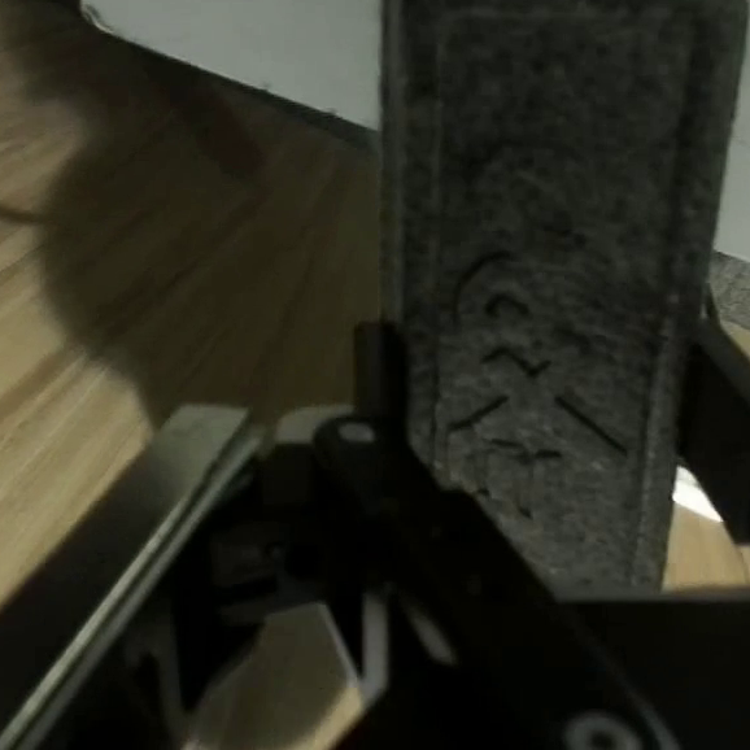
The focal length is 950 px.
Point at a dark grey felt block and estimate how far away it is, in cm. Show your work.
Position in the image: (559, 113)
Edges: (381, 248), (706, 277)
Size in pixels = √((706 − 381)² + (277 − 248)²) = 326 px
Actual size ≈ 5.3 cm
Depth = focal length × actual size ÷ size in pixels = 950 × 5.3 ÷ 326 = 15.4 cm
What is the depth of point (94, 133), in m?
0.891
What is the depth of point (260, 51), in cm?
22.5
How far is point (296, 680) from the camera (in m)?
0.428
